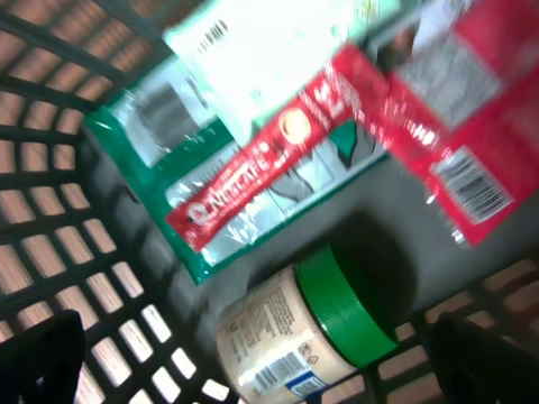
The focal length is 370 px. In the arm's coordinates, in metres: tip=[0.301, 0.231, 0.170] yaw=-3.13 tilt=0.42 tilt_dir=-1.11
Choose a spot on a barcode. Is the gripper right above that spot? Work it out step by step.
Barcode: pixel (474, 189)
Going straight down, the gripper lands at: (295, 237)
Gap right in the picture ~ 0.097 m
Gap up in the picture ~ 0.035 m
Picture right, in the arm's axes = (cos(yaw), sin(yaw)) = (cos(-3.13), sin(-3.13)) = (-1.000, -0.012)
Picture up, in the arm's axes = (-sin(yaw), cos(yaw)) = (0.012, -1.000)
Move = gap right * picture right + gap up * picture up = 0.097 * (-1.000, -0.012) + 0.035 * (0.012, -1.000) = (-0.097, -0.036) m
New position = tip + move = (0.301, 0.231) + (-0.097, -0.036) = (0.204, 0.195) m
Length of the move = sqrt((-0.097)**2 + (-0.036)**2) = 0.103 m
Lined up (within 0.02 m)? 0.103 >= 0.02, so no
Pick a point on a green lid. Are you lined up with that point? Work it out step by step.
Green lid: pixel (327, 276)
Going straight down, the gripper lands at: (295, 237)
Gap right in the picture ~ 0.020 m
Gap up in the picture ~ -0.009 m
Picture right, in the arm's axes = (cos(yaw), sin(yaw)) = (cos(-3.13), sin(-3.13)) = (-1.000, -0.012)
Picture up, in the arm's axes = (-sin(yaw), cos(yaw)) = (0.012, -1.000)
Move = gap right * picture right + gap up * picture up = 0.020 * (-1.000, -0.012) + (-0.009) * (0.012, -1.000) = (-0.020, 0.009) m
New position = tip + move = (0.301, 0.231) + (-0.020, 0.009) = (0.281, 0.240) m
Length of the move = sqrt((-0.020)**2 + 0.009**2) = 0.022 m
Lined up (within 0.02 m)? 0.022 >= 0.02, so no
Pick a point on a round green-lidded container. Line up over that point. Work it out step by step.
Round green-lidded container: pixel (300, 332)
Going straight down, the gripper lands at: (295, 237)
Gap right in the picture ~ 0.008 m
Gap up in the picture ~ -0.037 m
Picture right, in the arm's axes = (cos(yaw), sin(yaw)) = (cos(-3.13), sin(-3.13)) = (-1.000, -0.012)
Picture up, in the arm's axes = (-sin(yaw), cos(yaw)) = (0.012, -1.000)
Move = gap right * picture right + gap up * picture up = 0.008 * (-1.000, -0.012) + (-0.037) * (0.012, -1.000) = (-0.008, 0.037) m
New position = tip + move = (0.301, 0.231) + (-0.008, 0.037) = (0.293, 0.268) m
Length of the move = sqrt((-0.008)**2 + 0.037**2) = 0.038 m
Lined up to begin with (within 0.02 m)? 0.038 >= 0.02, so no
